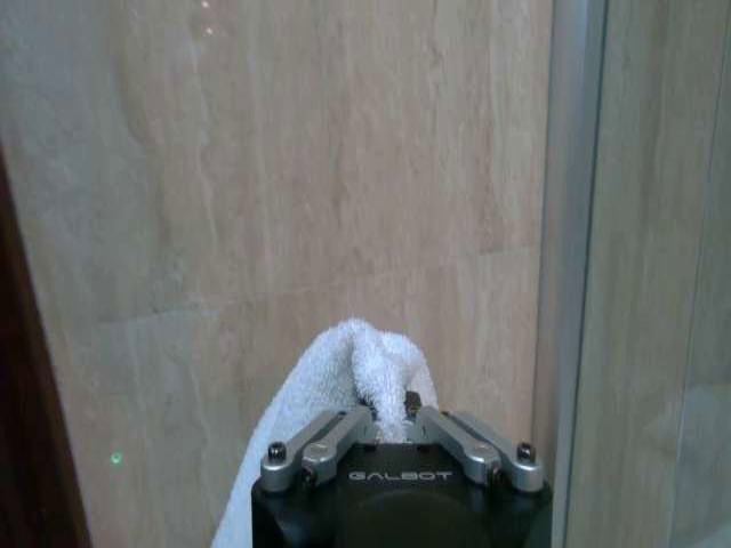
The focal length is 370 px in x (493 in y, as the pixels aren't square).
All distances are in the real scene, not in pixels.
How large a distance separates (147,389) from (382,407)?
0.318m

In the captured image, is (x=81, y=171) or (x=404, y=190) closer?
(x=81, y=171)

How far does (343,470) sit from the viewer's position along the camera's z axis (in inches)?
5.27

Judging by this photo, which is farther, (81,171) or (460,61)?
(460,61)

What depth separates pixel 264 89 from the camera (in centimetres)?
36.7

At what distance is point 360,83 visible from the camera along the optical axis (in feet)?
1.291

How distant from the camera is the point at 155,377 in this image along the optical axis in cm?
38.4

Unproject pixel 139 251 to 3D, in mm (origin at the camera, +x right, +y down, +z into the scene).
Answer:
(-224, -21, 359)

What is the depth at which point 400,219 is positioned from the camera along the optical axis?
43.3 centimetres

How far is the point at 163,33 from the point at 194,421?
293 millimetres

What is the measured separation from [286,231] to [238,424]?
0.566ft

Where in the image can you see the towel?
(366, 365)

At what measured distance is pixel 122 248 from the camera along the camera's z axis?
355 mm

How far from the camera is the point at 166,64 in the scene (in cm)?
33.9

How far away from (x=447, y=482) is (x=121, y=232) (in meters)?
0.357

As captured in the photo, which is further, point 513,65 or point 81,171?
point 513,65

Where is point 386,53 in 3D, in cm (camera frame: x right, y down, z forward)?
(1.9, -18.3, 39.7)

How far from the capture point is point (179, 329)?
383 mm
